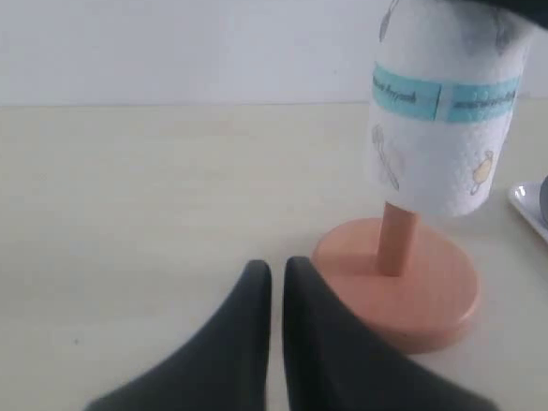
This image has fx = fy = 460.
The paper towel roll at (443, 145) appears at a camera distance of 9.4 inches.
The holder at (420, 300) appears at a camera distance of 12.9 inches.
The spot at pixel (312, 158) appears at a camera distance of 21.4 inches.
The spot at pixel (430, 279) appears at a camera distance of 13.5 inches.
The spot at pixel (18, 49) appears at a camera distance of 24.9 inches.
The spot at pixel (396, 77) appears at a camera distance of 9.0 inches.
